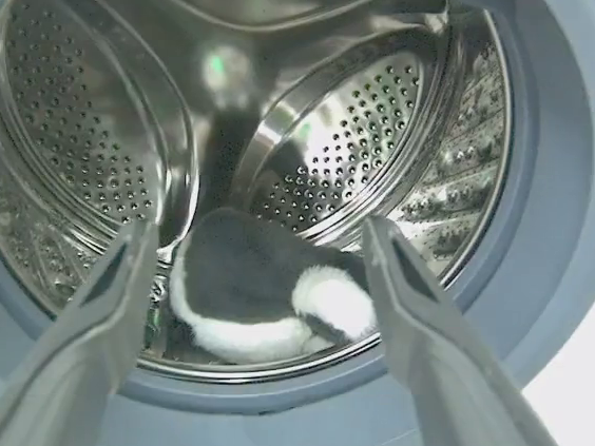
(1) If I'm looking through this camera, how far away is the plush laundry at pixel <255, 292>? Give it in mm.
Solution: About 440mm.
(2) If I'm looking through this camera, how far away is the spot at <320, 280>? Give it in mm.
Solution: About 429mm.
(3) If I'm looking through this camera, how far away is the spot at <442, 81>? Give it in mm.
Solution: About 597mm.
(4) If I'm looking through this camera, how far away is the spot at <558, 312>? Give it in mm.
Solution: About 270mm.
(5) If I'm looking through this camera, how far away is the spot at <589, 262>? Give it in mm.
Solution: About 256mm.
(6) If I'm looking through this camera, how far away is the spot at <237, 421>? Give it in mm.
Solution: About 334mm.
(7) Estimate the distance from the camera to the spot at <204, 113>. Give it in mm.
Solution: About 548mm.
